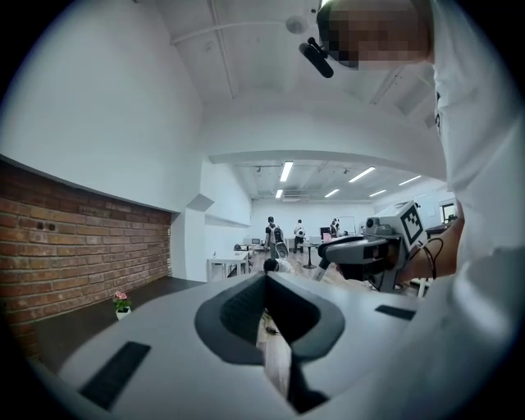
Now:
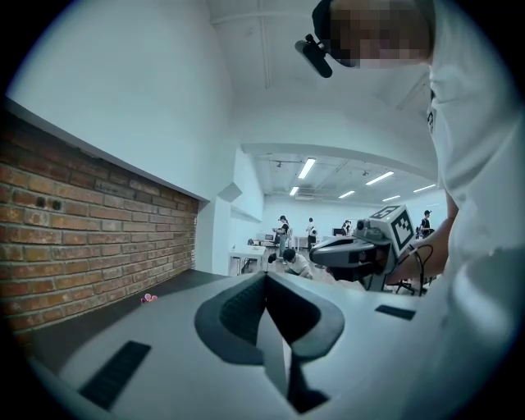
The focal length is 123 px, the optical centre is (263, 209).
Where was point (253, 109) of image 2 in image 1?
[220, 120]
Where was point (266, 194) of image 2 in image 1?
[253, 199]
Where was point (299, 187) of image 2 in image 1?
[284, 189]
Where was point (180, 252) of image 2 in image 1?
[156, 260]
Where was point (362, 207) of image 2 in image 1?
[349, 204]
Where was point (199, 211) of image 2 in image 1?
[172, 222]
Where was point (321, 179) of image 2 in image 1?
[304, 180]
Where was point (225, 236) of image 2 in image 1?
[201, 244]
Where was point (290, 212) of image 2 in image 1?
[278, 215]
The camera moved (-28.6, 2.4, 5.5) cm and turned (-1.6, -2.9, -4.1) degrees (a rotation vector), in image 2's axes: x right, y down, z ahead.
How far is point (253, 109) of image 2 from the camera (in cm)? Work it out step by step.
Match in image 1: (220, 120)
Lens distortion: too large to triangulate
Depth by eye ≈ 138.8 cm
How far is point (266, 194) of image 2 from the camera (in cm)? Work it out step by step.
Match in image 1: (253, 199)
Lens distortion: small
Without the rotation = (253, 199) rotated by (1.6, 2.9, 4.1) degrees = (260, 195)
Shift in x = 260 - 266 = -6 px, too small to triangulate
Depth by eye ≈ 491.8 cm
